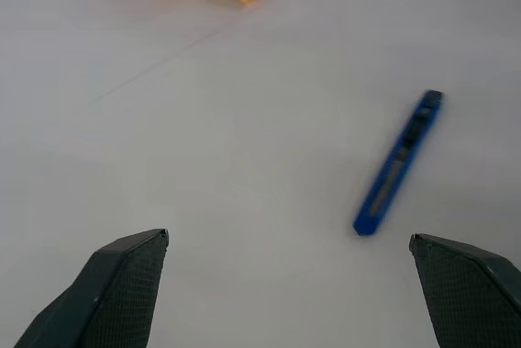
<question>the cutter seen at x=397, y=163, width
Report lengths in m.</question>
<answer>Something like 0.015m.</answer>
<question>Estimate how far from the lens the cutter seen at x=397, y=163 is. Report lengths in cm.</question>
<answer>Around 23.0cm.</answer>
